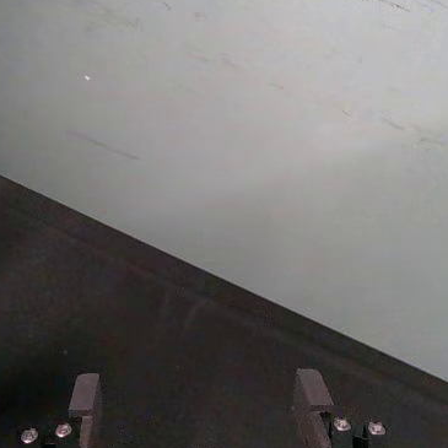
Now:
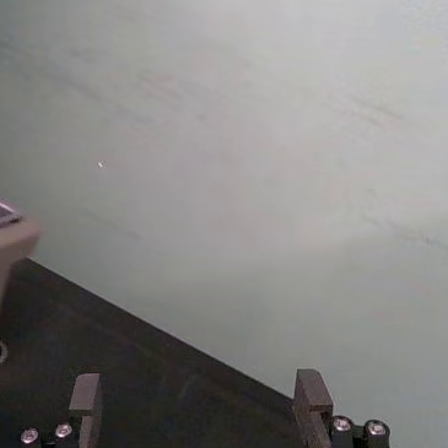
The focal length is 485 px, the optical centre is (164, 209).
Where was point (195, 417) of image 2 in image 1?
[205, 344]
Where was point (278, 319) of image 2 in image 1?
[288, 239]
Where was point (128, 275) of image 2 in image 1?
[125, 200]
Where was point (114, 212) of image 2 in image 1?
[106, 131]
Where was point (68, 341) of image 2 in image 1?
[53, 266]
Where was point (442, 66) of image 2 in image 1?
out of view
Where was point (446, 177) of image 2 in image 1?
out of view
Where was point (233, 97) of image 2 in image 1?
out of view
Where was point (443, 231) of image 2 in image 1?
out of view
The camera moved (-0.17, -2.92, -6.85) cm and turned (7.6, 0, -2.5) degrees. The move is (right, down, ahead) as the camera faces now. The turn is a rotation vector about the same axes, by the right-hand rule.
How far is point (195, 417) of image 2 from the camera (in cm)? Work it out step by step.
Same point in image 1: (205, 344)
Lens distortion: small
With the camera's turn undone = (205, 344) rotated by (-7.6, 0, 2.5) degrees = (199, 418)
Shift in x = 199 - 195 = 4 px, too small to triangulate
Estimated depth ≈ 39.3 cm
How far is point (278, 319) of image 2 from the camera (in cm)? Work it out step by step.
Same point in image 1: (288, 239)
Lens distortion: small
With the camera's turn undone = (288, 239) rotated by (-7.6, 0, 2.5) degrees = (287, 310)
Shift in x = 287 - 278 = 9 px, too small to triangulate
Estimated depth ≈ 77.0 cm
